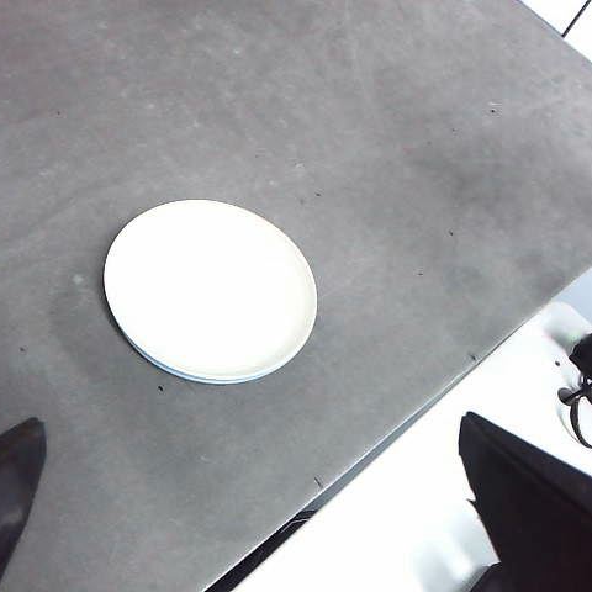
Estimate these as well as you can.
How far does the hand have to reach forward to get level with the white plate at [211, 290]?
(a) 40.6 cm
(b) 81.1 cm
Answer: (a) 40.6 cm
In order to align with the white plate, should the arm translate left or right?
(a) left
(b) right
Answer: (a) left
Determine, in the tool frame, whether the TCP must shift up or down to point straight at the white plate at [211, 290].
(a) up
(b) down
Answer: (b) down
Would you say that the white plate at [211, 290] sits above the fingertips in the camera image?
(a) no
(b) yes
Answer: (b) yes
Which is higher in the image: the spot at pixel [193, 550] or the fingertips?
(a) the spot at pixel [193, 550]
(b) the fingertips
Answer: (b) the fingertips
